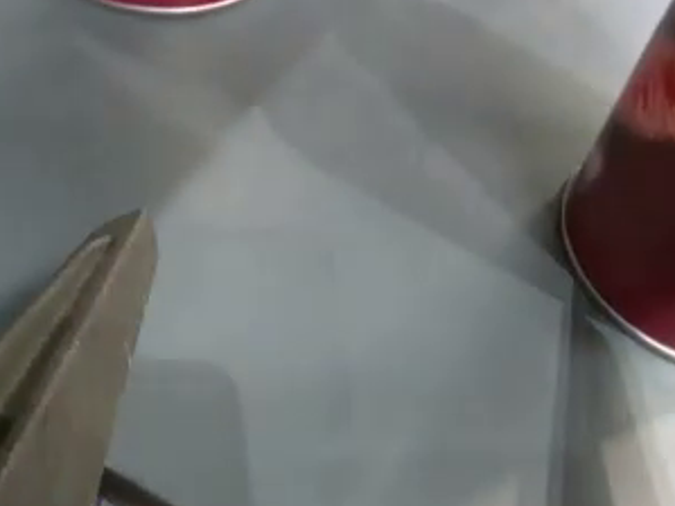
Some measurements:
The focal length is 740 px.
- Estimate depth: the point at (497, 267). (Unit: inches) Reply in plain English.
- Looking through the camera, the point at (497, 267) is about 6 in away.
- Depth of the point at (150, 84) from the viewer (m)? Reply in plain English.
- The point at (150, 84) has a depth from the camera of 0.19 m.
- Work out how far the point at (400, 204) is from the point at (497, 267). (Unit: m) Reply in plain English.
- Between the point at (400, 204) and the point at (497, 267), the distance is 0.03 m.
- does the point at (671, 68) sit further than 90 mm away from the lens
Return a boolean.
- true
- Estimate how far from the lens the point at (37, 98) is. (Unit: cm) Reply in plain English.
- Along the camera's viewing axis, the point at (37, 98) is 18 cm out.
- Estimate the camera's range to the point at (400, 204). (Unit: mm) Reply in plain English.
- The point at (400, 204) is at a depth of 172 mm.
